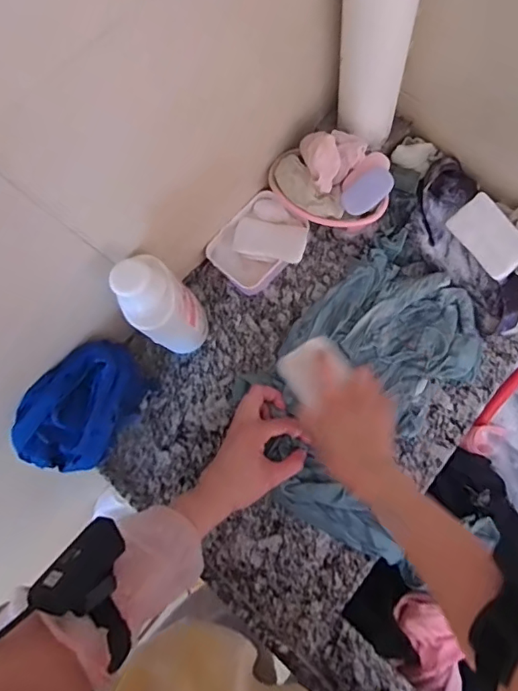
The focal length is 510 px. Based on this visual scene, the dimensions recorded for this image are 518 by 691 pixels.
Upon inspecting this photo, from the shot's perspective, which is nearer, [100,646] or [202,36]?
[202,36]

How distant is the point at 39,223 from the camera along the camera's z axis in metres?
0.421

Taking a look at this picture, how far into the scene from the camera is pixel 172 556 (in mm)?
518

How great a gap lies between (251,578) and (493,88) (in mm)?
628

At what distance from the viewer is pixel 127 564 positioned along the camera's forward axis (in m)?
0.490

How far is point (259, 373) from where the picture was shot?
2.193 feet

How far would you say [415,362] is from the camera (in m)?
0.634

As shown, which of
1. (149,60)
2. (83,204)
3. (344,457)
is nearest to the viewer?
(149,60)

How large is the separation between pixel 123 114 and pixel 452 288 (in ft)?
1.464

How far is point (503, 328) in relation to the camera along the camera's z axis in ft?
2.059

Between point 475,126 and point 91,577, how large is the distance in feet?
2.040

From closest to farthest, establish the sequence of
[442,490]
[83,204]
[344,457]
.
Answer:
1. [83,204]
2. [344,457]
3. [442,490]

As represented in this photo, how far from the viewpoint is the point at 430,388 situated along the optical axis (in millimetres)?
639

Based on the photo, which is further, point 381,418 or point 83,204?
point 381,418

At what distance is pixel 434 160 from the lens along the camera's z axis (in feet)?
2.087

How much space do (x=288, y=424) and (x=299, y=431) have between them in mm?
15

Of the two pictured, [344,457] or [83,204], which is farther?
[344,457]

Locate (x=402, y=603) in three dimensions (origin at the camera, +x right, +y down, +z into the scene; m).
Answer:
(0.175, 0.297, 0.649)

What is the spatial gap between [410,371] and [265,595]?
29.9cm

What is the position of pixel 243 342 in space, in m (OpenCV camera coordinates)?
(-0.016, -0.008, 0.679)

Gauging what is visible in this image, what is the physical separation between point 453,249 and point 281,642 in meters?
0.502

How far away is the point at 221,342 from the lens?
681 mm

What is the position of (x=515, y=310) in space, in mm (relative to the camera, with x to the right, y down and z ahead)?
(331, -45, 619)
